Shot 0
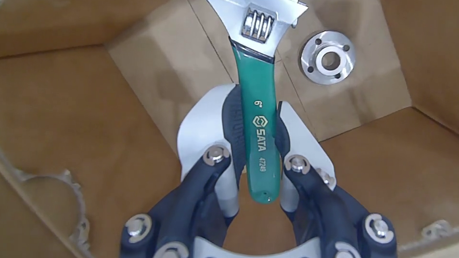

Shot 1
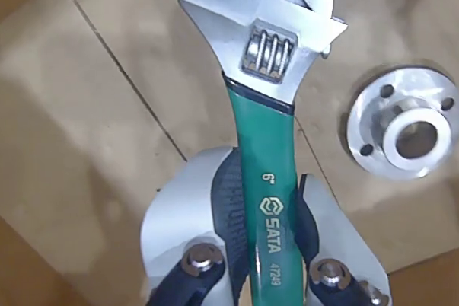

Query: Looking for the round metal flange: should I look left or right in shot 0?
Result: right
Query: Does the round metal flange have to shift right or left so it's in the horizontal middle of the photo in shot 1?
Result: left
